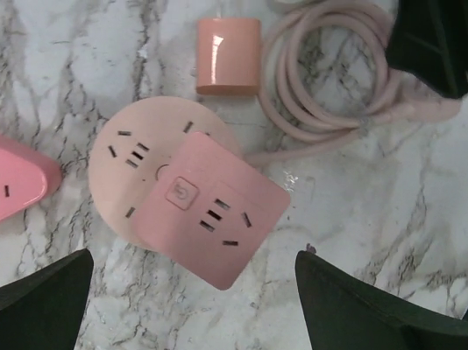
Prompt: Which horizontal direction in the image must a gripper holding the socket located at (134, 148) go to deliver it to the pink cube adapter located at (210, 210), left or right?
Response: Right.

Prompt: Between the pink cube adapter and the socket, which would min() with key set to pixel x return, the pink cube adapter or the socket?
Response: The socket.

